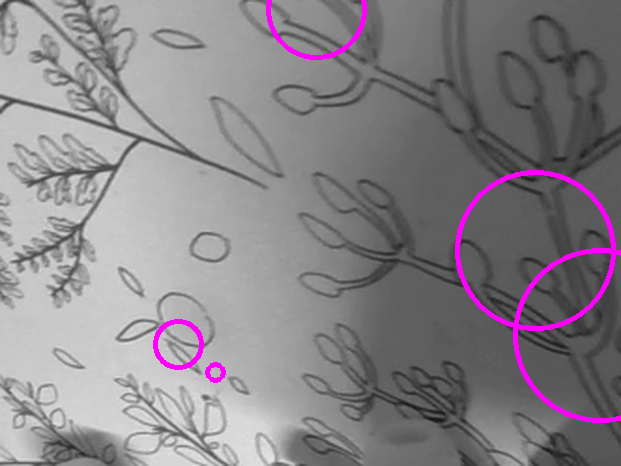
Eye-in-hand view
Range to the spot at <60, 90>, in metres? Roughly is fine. I'd say 0.10 m.
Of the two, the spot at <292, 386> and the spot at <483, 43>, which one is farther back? The spot at <292, 386> sits farther back.
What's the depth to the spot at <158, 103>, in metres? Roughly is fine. The spot at <158, 103> sits about 0.09 m away.
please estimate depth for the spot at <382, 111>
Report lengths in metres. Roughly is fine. Around 0.08 m.
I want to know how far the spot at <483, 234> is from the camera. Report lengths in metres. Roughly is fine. Roughly 0.08 m from the viewpoint.
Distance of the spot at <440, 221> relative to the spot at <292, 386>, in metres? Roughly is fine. They're about 0.03 m apart.
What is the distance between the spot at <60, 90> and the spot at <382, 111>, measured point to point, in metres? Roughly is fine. About 0.04 m.
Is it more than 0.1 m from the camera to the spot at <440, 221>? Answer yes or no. No.
